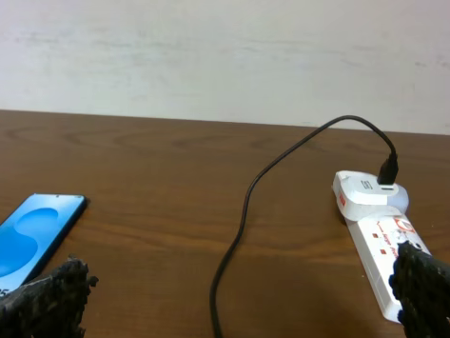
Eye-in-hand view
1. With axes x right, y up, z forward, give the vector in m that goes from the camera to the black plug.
[0.170, 0.002, 0.325]
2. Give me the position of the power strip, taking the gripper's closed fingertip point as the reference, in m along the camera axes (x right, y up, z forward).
[0.149, 0.000, 0.225]
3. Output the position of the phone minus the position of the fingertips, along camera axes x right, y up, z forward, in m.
[-0.212, -0.052, 0.198]
